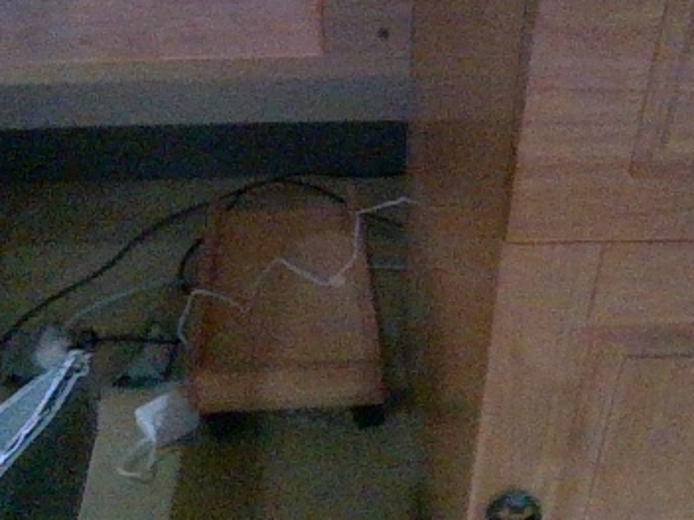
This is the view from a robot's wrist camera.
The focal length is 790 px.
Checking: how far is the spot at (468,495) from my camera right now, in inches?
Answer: approximately 23.1 in
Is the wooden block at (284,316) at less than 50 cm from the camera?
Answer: no
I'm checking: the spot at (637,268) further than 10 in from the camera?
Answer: yes
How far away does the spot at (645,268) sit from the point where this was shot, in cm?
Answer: approximately 46.2 cm
